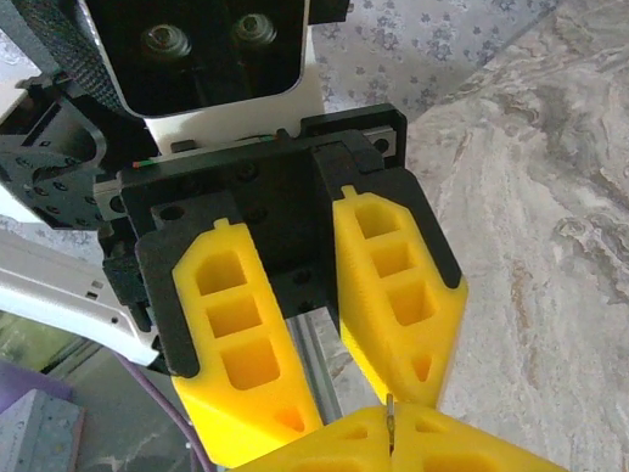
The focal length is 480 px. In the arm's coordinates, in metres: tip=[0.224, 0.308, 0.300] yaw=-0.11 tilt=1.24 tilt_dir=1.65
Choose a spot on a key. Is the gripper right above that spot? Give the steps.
Key: at (391, 409)
Going straight down, the gripper lands: below the image
Offset right in the image ≈ 0.004 m
Offset up in the image ≈ 0.000 m
Image right, in the arm's axes = (cos(yaw), sin(yaw)) = (cos(-0.11), sin(-0.11)) = (0.994, -0.110)
Image up, in the arm's axes = (-sin(yaw), cos(yaw)) = (0.110, 0.994)
Move = offset right × image right + offset up × image up = 0.004 × (0.994, -0.110) + 0.000 × (0.110, 0.994) = (0.004, 0.000) m
New position = tip + move = (0.224, 0.308) + (0.004, 0.000) = (0.228, 0.308) m
Length of the move = √(0.004² + 0.000²) = 0.004 m
Lined up (within 0.02 m)? 0.004 < 0.02, so yes
